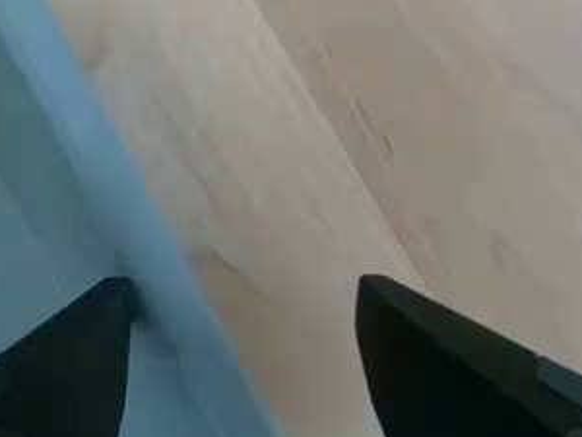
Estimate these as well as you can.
Between point x=70, y=82 and point x=311, y=61, which is nearer the lens?
(1) point x=70, y=82
(2) point x=311, y=61
1
please estimate depth for point x=150, y=296
(1) 58 mm
(2) 253 mm
(3) 121 mm
(4) 531 mm
3
Depth comparison between point x=183, y=280 and point x=84, y=379: which is farther?
(1) point x=183, y=280
(2) point x=84, y=379
1
Checking: how far is point x=324, y=329 from my camera right now?
(1) 37 mm
(2) 136 mm
(3) 71 mm
2
the camera and point x=373, y=220 less than 65 mm apart?
(1) Yes
(2) No
2
